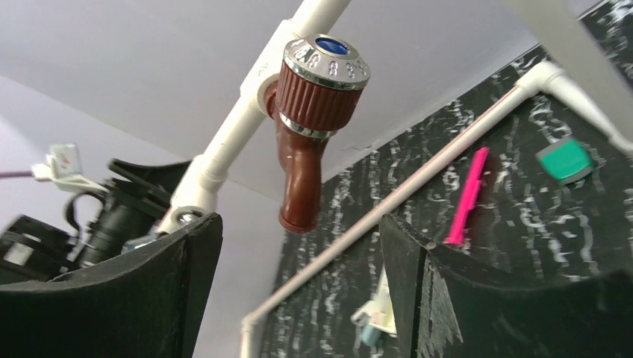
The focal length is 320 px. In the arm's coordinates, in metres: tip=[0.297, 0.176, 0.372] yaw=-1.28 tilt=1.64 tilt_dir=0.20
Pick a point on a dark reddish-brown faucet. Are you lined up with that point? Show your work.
Dark reddish-brown faucet: at (313, 96)
Spot straight below the gripper: (301, 221)
Gap right in the picture ≈ 0.043 m
Gap up in the picture ≈ 0.025 m
Picture right, in the arm's axes = (cos(yaw), sin(yaw)) = (cos(-1.28), sin(-1.28)) = (0.287, -0.958)
Picture up, in the arm's axes = (-sin(yaw), cos(yaw)) = (0.958, 0.287)
Move = gap right * picture right + gap up * picture up = 0.043 * (0.287, -0.958) + 0.025 * (0.958, 0.287) = (0.036, -0.034) m
New position = tip + move = (0.297, 0.176) + (0.036, -0.034) = (0.333, 0.142) m
Length of the move = sqrt(0.036^2 + (-0.034)^2) = 0.050 m
Lined up (within 0.02 m)? 0.050 >= 0.02, so no
